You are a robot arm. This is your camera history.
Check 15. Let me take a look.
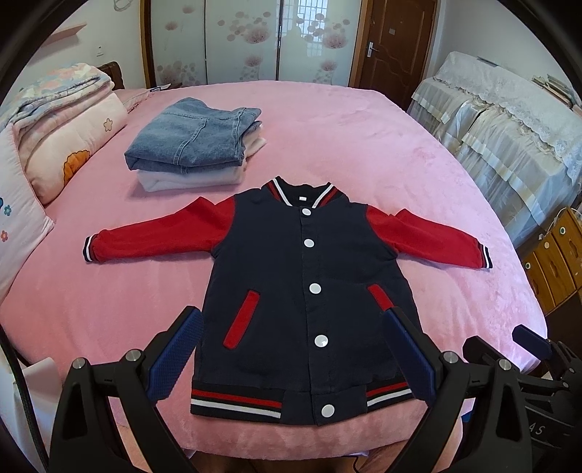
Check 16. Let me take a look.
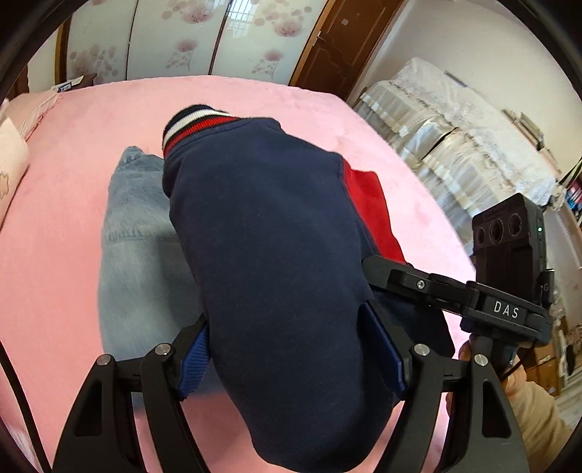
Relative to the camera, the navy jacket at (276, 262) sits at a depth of 9.9 centimetres.
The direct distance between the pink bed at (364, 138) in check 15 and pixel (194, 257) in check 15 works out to 63.1 centimetres.
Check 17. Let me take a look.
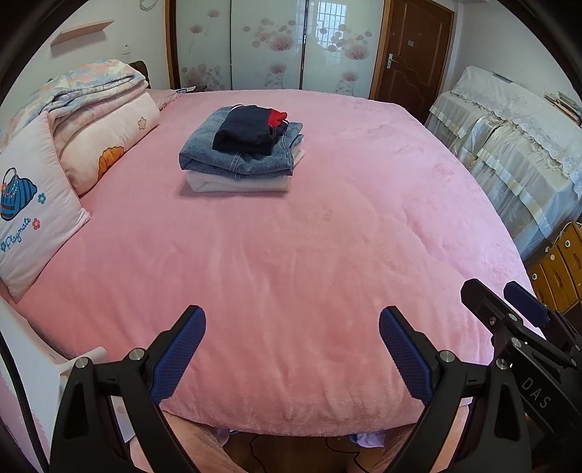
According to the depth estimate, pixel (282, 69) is 163.7 centimetres from the camera.
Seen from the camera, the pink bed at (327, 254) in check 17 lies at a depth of 40.3 centimetres.
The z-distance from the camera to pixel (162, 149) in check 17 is 67.3 centimetres.
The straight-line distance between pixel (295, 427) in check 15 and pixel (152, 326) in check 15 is 23.1 centimetres.
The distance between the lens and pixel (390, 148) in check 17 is 73.7 centimetres.
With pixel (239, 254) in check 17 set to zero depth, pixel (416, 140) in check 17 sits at 43.5 centimetres.
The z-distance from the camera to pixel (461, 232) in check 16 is 105.3 centimetres.
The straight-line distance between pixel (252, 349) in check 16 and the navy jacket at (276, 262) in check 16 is 3.9 centimetres.
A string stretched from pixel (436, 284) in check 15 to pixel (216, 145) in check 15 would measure 48.4 centimetres.
